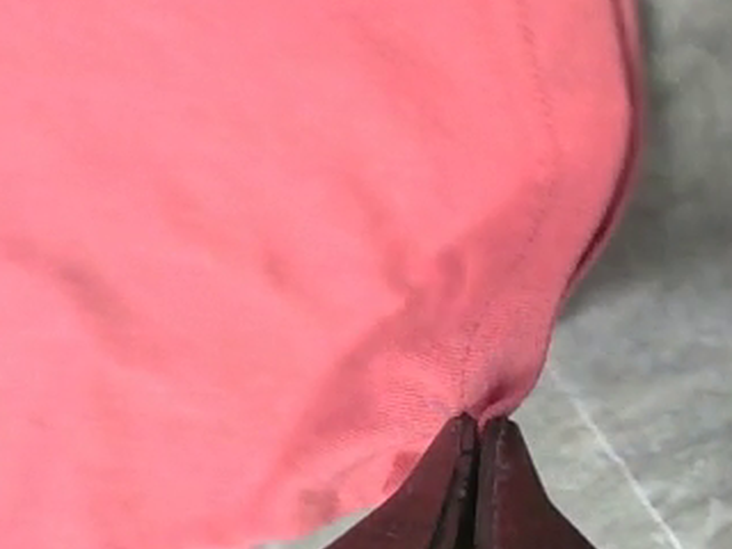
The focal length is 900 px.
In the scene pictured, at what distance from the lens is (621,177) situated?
158 mm

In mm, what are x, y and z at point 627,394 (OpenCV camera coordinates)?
(54, 25, 179)

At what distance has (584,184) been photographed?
15.9 centimetres

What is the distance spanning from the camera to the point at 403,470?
0.199 m

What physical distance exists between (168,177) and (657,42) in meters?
0.098

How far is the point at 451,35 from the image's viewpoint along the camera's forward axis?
158 millimetres

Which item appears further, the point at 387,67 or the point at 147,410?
the point at 147,410

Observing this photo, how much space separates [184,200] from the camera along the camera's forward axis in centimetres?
18.9

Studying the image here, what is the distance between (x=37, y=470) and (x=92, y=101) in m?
0.099

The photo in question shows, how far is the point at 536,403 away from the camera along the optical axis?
186 millimetres

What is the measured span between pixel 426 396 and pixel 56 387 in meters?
0.090

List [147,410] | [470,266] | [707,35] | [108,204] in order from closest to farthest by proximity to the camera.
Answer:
[707,35] → [470,266] → [108,204] → [147,410]

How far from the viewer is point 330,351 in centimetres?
19.5

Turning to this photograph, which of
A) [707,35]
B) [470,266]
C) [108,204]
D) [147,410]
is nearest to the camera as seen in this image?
[707,35]

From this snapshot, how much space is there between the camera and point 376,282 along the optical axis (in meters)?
0.183

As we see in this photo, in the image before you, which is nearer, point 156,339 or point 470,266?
point 470,266

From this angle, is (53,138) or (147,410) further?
(147,410)

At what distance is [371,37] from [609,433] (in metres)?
0.093

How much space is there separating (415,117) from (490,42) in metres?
0.020

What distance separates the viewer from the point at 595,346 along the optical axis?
17.6cm

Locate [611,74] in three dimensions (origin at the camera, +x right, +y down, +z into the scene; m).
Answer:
(0.042, -0.034, 0.150)

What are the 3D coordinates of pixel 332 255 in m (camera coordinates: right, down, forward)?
(-0.006, -0.004, 0.184)

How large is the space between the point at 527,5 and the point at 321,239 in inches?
2.41
